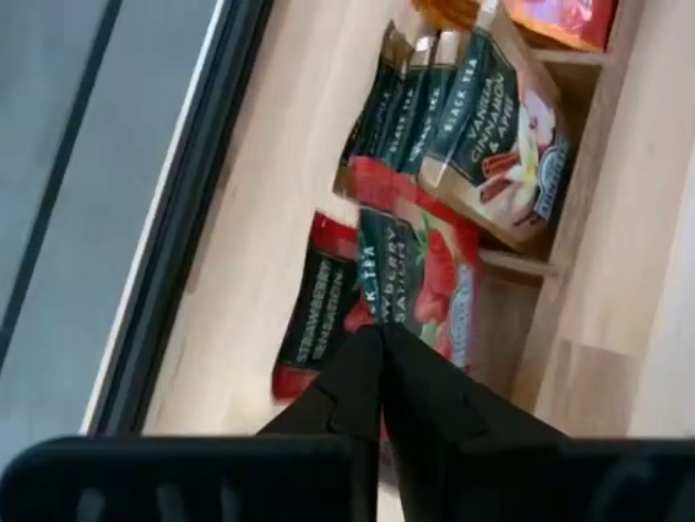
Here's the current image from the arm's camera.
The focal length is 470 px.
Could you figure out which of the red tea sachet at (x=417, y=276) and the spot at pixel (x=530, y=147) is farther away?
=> the spot at pixel (x=530, y=147)
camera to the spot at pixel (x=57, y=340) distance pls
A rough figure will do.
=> 153 cm
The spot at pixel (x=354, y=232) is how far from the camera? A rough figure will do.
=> 16 cm
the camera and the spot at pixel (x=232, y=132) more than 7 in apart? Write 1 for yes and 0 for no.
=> 1
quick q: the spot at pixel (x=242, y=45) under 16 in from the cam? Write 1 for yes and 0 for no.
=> 1
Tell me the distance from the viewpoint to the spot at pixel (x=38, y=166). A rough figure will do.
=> 171 cm
